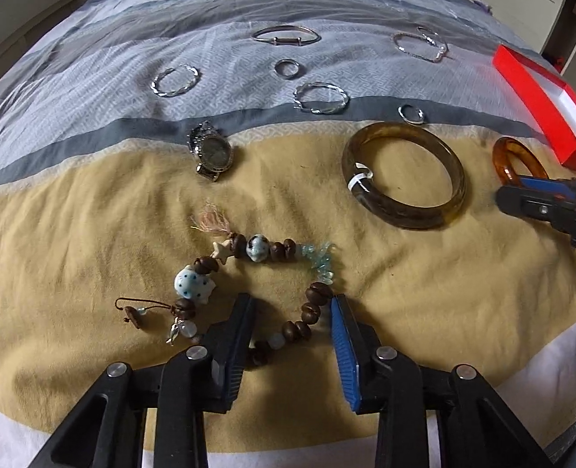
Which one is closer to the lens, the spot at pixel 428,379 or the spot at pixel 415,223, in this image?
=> the spot at pixel 428,379
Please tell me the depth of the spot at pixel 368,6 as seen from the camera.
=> 31.7 cm
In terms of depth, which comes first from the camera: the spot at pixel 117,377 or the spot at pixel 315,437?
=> the spot at pixel 117,377
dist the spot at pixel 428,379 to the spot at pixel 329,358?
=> 4.2 cm
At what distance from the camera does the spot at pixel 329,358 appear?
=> 9.7 cm
